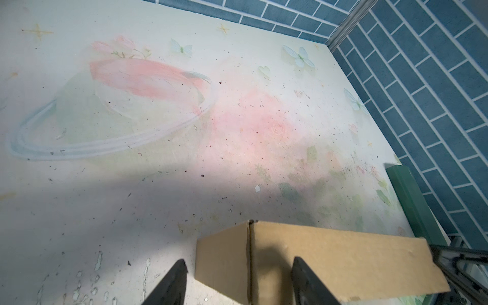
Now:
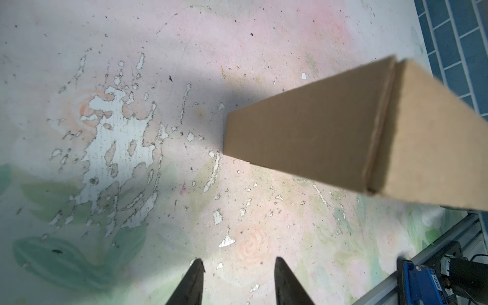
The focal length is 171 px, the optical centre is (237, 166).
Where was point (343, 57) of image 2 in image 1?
[290, 150]
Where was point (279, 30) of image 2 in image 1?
[227, 157]
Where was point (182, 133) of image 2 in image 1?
out of view
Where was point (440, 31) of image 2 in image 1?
[368, 84]
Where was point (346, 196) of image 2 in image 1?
hidden
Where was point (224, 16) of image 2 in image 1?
[175, 172]
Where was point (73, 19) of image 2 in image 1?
[33, 253]
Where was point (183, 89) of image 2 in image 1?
[142, 267]
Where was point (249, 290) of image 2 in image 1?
out of view
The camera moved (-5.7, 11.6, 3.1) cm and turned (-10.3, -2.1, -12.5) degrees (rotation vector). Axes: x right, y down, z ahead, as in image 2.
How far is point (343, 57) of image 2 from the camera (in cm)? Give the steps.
Same point in image 1: (290, 150)
Lens distortion: small, but non-square pixels can throw off triangulation
Estimated depth ≈ 30.6 cm
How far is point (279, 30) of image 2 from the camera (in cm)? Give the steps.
Same point in image 1: (227, 157)
Lens distortion: small, but non-square pixels can throw off triangulation
Estimated depth ≈ 24.5 cm
